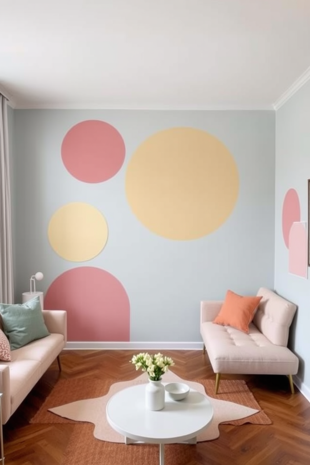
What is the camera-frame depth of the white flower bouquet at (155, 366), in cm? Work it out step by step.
Edges: (132, 363), (174, 364)
Physical span across the line of sight ≈ 26.6 cm
Span in pixels = √((174 - 132)² + (364 - 363)²) = 42 px
Focal length ≈ 380 px
Distance = focal length × physical span / span in pixels = 380 × 26.6 / 42 = 240.7 cm
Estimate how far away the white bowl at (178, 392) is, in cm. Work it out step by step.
Edges: (165, 389), (189, 389)
Physical span across the line of sight ≈ 16.4 cm
Span in pixels = 189 - 165 = 24 px
Distance = focal length × physical span / span in pixels = 380 × 16.4 / 24 = 259.7 cm
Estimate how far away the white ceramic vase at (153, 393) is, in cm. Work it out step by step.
Edges: (155, 380), (155, 411)
Physical span across the line of sight ≈ 18.9 cm
Span in pixels = 411 - 380 = 31 px
Distance = focal length × physical span / span in pixels = 380 × 18.9 / 31 = 231.7 cm
